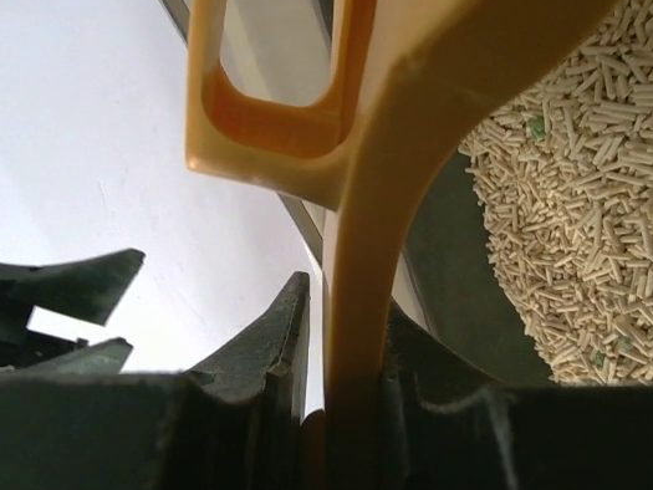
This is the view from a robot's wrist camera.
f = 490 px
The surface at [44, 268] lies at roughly 15 inches from the camera.
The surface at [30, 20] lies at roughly 26 inches from the camera.
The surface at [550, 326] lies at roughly 6 inches from the camera.
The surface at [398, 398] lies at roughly 3 inches from the camera.
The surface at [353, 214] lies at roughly 3 inches from the camera.
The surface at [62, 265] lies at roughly 15 inches from the camera.
